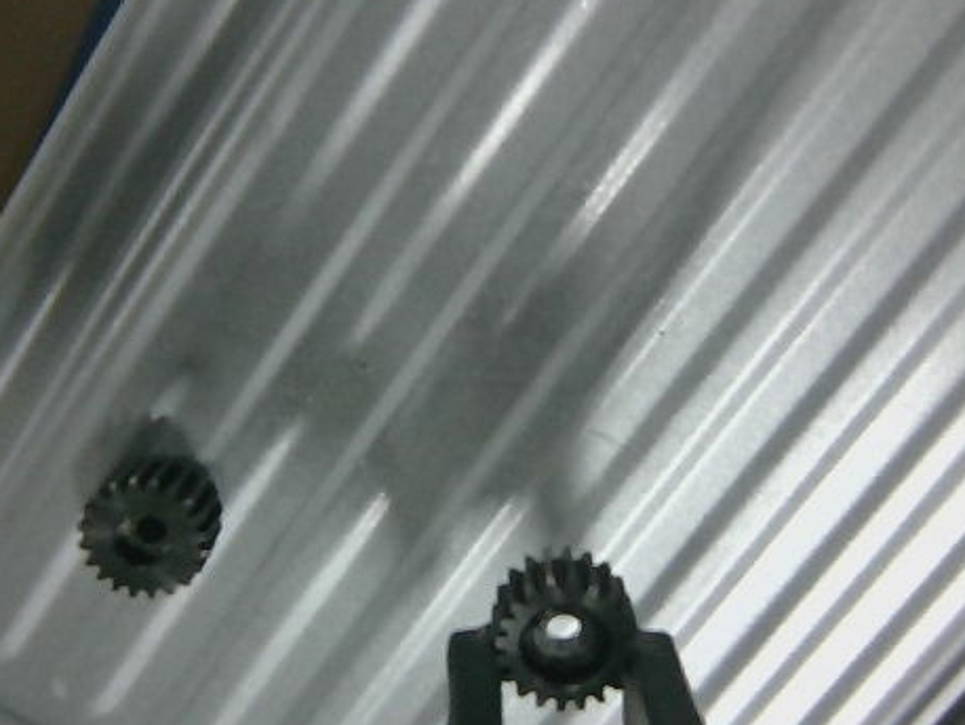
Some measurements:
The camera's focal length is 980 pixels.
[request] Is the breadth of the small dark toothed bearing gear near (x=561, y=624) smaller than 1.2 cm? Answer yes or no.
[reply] No
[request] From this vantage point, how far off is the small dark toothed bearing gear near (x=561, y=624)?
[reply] 16.3 cm
